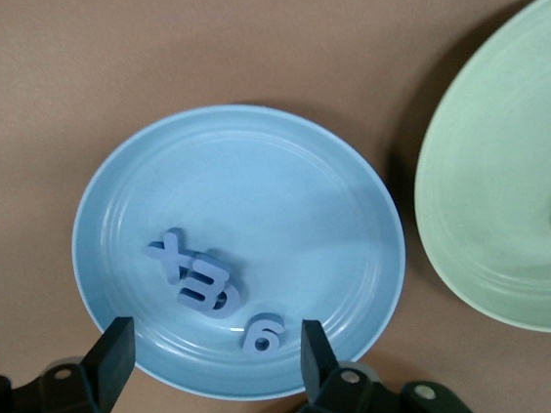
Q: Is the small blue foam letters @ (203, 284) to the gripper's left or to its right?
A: Left
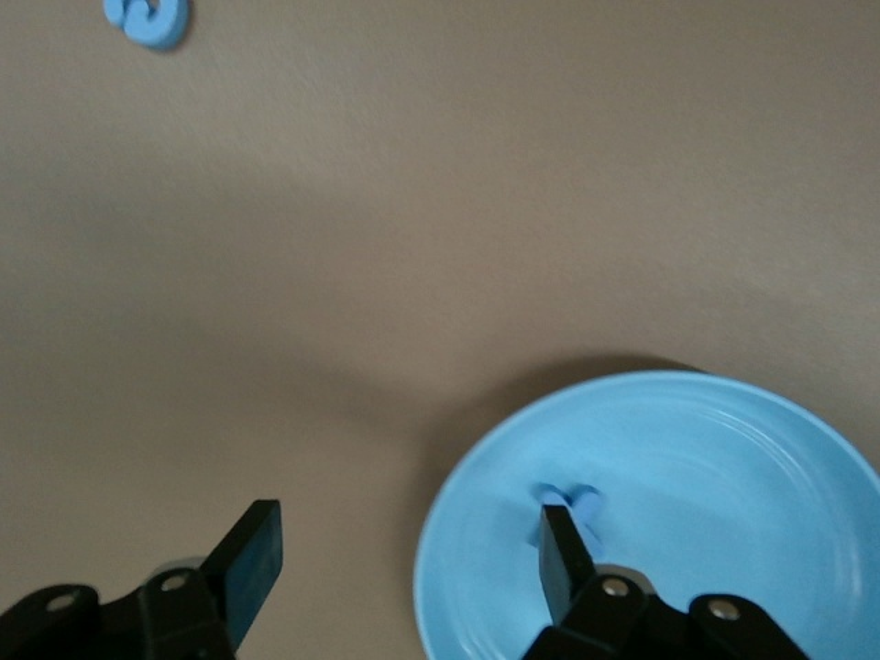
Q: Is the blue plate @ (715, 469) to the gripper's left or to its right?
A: Right
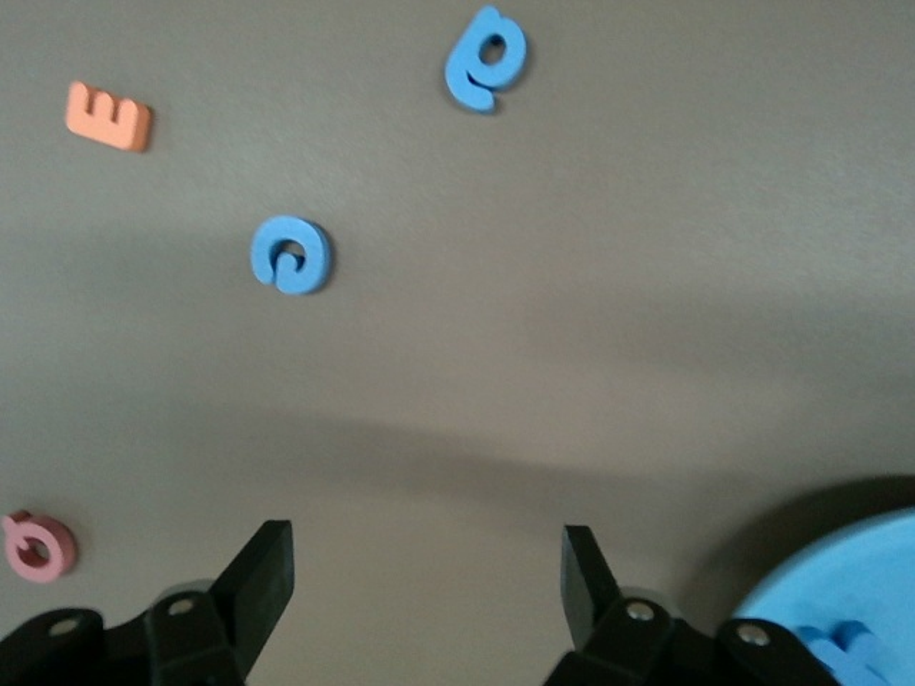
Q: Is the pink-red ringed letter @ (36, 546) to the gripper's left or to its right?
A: Left
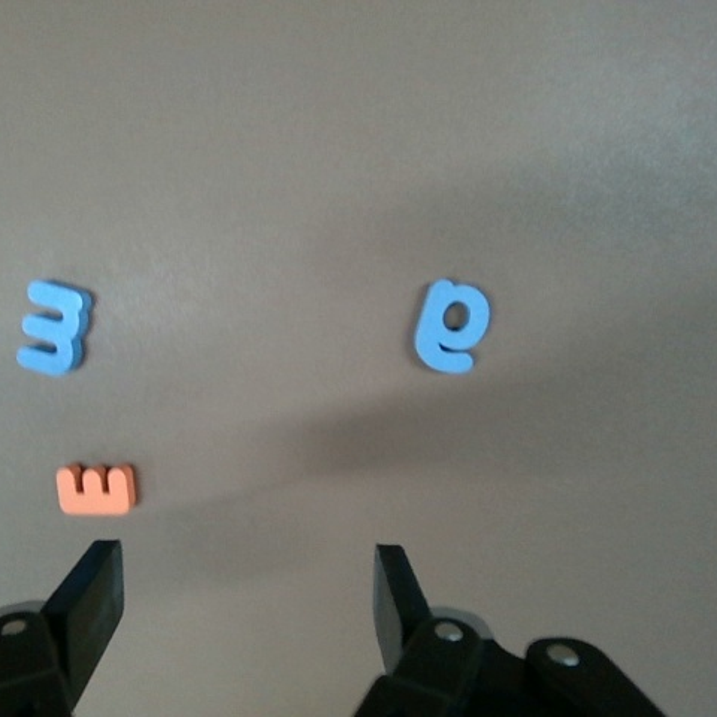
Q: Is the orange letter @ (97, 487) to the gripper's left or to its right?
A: Left
